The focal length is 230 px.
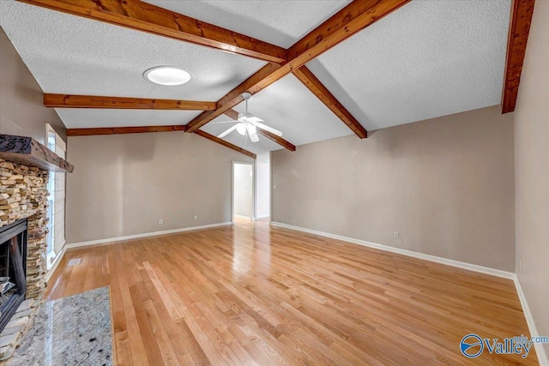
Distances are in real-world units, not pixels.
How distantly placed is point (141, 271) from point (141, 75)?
2.75 m

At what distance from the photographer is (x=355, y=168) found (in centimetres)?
502

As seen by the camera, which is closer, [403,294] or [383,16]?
[383,16]

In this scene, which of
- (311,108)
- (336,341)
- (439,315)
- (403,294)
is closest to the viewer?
(336,341)

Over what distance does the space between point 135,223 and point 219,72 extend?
14.2ft

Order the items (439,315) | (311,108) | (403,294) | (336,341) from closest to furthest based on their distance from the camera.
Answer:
(336,341)
(439,315)
(403,294)
(311,108)

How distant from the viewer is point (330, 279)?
3135 mm

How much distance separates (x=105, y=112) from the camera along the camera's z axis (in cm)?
405

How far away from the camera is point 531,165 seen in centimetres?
204

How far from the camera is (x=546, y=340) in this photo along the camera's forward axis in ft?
5.12

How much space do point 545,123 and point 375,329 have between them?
2.02 metres

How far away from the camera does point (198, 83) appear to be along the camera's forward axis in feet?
11.1

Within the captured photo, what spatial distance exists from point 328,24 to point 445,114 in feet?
8.90

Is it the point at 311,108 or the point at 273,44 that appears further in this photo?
the point at 311,108

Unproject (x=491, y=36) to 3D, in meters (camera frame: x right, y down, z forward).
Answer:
(2.12, -1.43, 2.23)

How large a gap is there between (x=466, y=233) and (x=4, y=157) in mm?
5289

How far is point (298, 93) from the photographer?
389 centimetres

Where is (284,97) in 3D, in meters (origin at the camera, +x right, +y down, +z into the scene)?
(0.18, -1.53, 4.08)

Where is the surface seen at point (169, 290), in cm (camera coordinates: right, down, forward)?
(-130, 132, 283)

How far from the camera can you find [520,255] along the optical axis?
274 centimetres

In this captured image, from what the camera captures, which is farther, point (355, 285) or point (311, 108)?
point (311, 108)

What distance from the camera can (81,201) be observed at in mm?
4859

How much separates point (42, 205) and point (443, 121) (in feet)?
18.5
